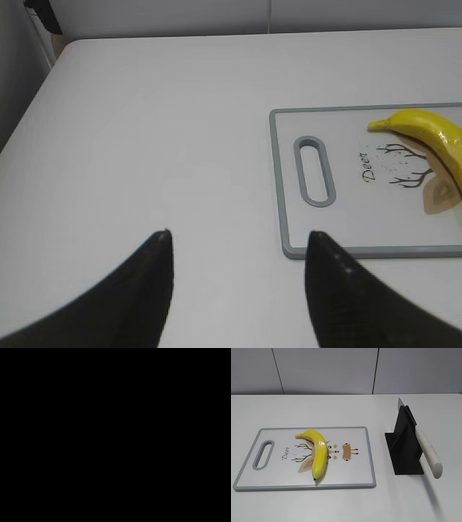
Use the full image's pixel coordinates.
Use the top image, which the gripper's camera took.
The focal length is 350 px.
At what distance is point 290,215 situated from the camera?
1.327 ft

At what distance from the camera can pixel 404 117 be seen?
45.9 centimetres

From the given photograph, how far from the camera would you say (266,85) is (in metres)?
0.57

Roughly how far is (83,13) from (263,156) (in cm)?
46.3

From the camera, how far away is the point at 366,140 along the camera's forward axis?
470 millimetres

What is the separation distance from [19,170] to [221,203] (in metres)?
0.28

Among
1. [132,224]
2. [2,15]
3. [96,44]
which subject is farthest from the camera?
[96,44]

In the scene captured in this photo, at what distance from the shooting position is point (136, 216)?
42.1 cm

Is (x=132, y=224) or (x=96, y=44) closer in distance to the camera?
(x=132, y=224)

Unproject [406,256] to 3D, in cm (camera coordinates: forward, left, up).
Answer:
(36.9, -17.9, -9.6)

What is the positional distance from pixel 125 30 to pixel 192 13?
13.8 cm

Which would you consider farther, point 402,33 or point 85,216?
point 402,33

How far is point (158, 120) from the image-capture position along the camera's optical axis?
532 mm

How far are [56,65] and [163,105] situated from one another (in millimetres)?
254

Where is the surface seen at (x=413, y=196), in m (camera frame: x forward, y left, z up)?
(0.408, -0.206, -0.038)

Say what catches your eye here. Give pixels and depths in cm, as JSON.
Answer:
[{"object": "cutting board", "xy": [283, 188], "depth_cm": 43.0}, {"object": "plastic banana", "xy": [429, 133], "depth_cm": 43.8}]

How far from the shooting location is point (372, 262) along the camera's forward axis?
0.37 meters

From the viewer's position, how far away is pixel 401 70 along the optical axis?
22.48 inches
